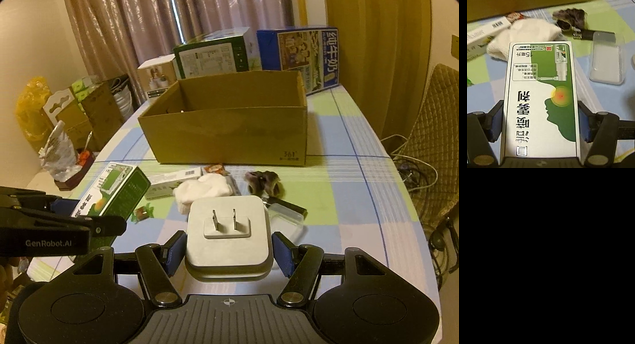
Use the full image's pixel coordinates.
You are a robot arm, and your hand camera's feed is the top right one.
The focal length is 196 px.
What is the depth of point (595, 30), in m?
0.361
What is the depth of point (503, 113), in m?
0.135
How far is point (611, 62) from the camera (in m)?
0.327
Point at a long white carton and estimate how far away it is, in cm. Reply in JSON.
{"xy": [473, 45], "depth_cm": 30.9}
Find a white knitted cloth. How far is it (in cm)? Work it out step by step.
Location: (530, 33)
Opposite edges: (486, 51), (553, 23)
Span in the image = √((553 - 486)² + (51 - 23)²) = 73 px
True span ≈ 11.5 cm
Depth = focal length × true span / span in the image = 196 × 11.5 / 73 = 30.9 cm
